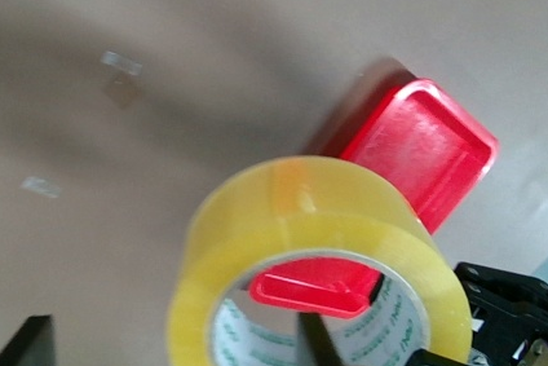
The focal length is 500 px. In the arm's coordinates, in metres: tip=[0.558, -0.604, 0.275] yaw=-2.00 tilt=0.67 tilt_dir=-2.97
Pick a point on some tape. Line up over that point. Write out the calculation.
Tape: at (291, 207)
Spot straight below the gripper: (35, 27)
Offset right in the picture ≈ 0.073 m
Offset up in the picture ≈ -0.011 m
Picture right, in the arm's axes = (cos(yaw), sin(yaw)) = (cos(-2.00), sin(-2.00)) = (-0.416, -0.909)
Picture up, in the arm's axes = (-sin(yaw), cos(yaw)) = (0.909, -0.416)
Move = offset right × picture right + offset up × picture up = 0.073 × (-0.416, -0.909) + (-0.011) × (0.909, -0.416) = (-0.040, -0.062) m
Goal = tip + move = (0.558, -0.604) + (-0.040, -0.062) = (0.518, -0.666) m
Distance to move = √((-0.040)² + (-0.062)²) = 0.074 m
Lined up to begin with (within 0.02 m)? 0.074 ≥ 0.02, so no
